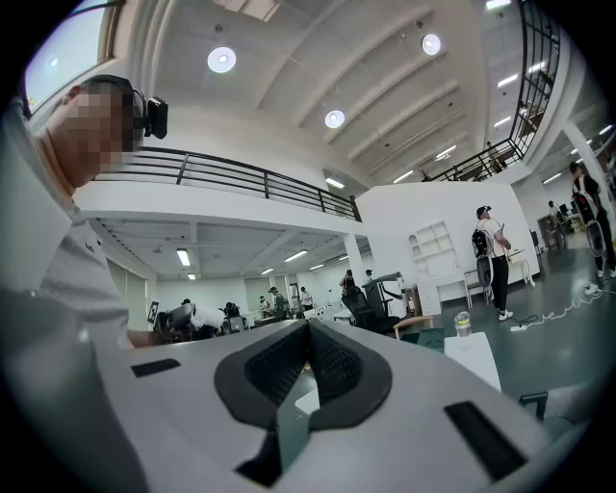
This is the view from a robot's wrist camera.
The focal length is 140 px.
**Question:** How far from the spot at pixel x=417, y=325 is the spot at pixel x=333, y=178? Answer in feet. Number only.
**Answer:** 19.4

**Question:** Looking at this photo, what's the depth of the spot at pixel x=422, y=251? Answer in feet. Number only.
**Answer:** 9.4

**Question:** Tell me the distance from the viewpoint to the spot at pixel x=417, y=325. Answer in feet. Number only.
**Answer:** 7.1

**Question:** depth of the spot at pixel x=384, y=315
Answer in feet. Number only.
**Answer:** 7.1

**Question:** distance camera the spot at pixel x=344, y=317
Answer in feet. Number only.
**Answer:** 9.3

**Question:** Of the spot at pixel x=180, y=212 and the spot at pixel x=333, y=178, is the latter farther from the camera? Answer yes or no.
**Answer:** yes

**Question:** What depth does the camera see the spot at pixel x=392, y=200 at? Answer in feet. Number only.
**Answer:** 11.6

